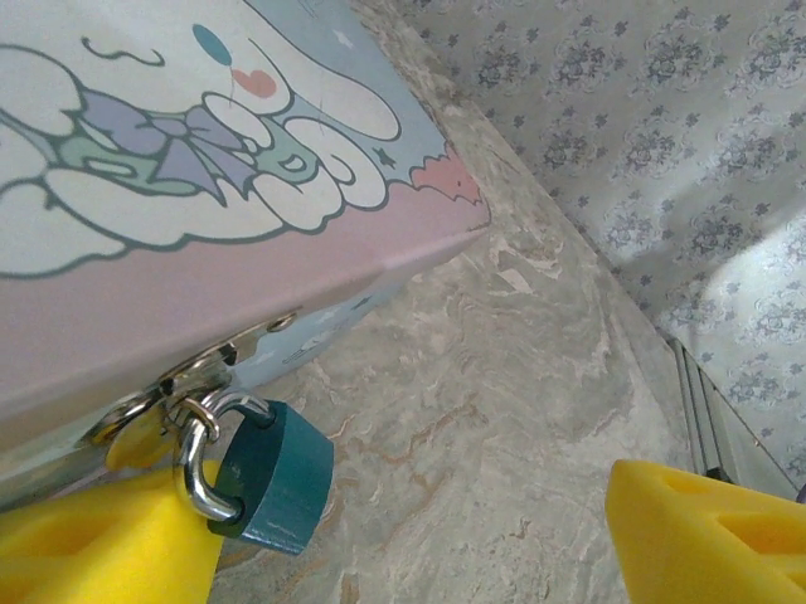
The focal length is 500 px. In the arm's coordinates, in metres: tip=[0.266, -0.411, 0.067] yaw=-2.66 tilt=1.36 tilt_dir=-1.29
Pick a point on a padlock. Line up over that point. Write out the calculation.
Padlock: pixel (280, 472)
Going straight down, the gripper lands at: (277, 562)
Error right in the picture ~ -0.026 m
Error up in the picture ~ -0.004 m
Picture right, in the arm's axes = (cos(yaw), sin(yaw)) = (cos(-2.66), sin(-2.66)) = (-0.886, -0.463)
Picture up, in the arm's axes = (-sin(yaw), cos(yaw)) = (0.463, -0.886)
Move = error right * picture right + error up * picture up = -0.026 * (-0.886, -0.463) + (-0.004) * (0.463, -0.886) = (0.021, 0.016) m
New position = tip + move = (0.266, -0.411) + (0.021, 0.016) = (0.287, -0.395) m
Distance to move = sqrt(0.021**2 + 0.016**2) = 0.026 m
Already lined up (within 0.02 m)? 0.026 >= 0.02, so no
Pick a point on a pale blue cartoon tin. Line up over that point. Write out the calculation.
Pale blue cartoon tin: pixel (214, 189)
Going straight down, the gripper lands at: (277, 562)
Error right in the picture ~ -0.058 m
Error up in the picture ~ 0.006 m
Picture right, in the arm's axes = (cos(yaw), sin(yaw)) = (cos(-2.66), sin(-2.66)) = (-0.886, -0.463)
Picture up, in the arm's axes = (-sin(yaw), cos(yaw)) = (0.463, -0.886)
Move = error right * picture right + error up * picture up = -0.058 * (-0.886, -0.463) + 0.006 * (0.463, -0.886) = (0.054, 0.022) m
New position = tip + move = (0.266, -0.411) + (0.054, 0.022) = (0.320, -0.389) m
Distance to move = sqrt(0.054**2 + 0.022**2) = 0.058 m
Already lined up (within 0.02 m)? 0.058 >= 0.02, so no
